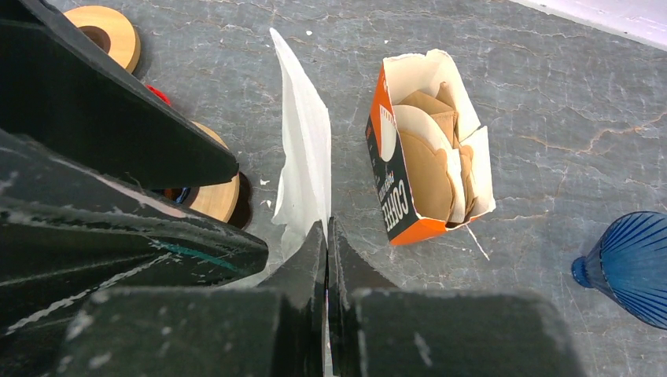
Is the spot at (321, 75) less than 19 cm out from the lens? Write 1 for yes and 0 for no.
0
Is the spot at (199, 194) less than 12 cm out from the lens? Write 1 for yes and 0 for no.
0
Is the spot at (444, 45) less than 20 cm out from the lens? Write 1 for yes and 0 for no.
0
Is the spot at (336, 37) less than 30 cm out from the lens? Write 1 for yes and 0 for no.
0
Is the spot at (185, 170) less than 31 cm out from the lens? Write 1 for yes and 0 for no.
1
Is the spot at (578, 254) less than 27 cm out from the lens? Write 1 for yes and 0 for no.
0
